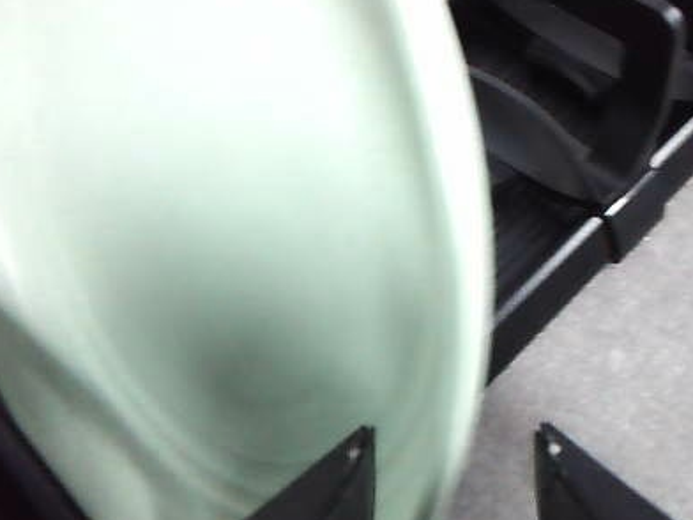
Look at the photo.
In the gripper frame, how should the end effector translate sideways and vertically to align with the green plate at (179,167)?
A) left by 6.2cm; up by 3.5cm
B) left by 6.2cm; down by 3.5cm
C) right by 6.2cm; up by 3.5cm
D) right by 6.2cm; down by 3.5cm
A
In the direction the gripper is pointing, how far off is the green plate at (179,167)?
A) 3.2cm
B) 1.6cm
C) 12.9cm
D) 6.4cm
D
